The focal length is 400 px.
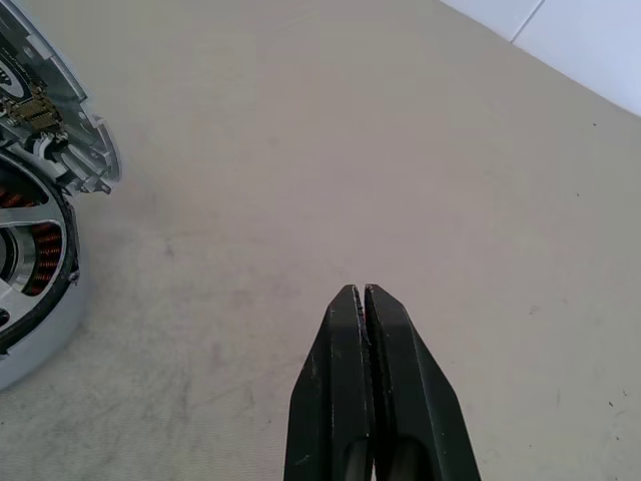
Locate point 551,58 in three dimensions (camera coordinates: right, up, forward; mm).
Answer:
(325, 247, 546)

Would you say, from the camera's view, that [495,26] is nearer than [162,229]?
No

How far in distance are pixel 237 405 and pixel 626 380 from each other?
0.259 m

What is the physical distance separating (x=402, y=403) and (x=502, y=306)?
0.742 feet

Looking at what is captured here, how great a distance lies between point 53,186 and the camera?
0.160 meters

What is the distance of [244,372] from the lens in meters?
0.179

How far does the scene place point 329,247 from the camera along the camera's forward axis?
236 millimetres

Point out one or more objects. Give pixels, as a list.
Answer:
- bare table (351, 131)

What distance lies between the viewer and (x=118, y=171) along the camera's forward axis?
0.166m

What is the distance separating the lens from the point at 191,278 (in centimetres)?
19.5

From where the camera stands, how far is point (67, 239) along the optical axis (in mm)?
155

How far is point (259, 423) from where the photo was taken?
169 mm

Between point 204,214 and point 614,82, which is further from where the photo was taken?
point 614,82

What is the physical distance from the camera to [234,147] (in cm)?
25.2

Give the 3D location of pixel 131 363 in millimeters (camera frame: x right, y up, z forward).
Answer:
(-77, -52, 164)

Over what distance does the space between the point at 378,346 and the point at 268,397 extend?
0.385ft

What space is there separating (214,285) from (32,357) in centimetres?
7.8

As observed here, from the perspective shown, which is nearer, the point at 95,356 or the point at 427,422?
the point at 427,422
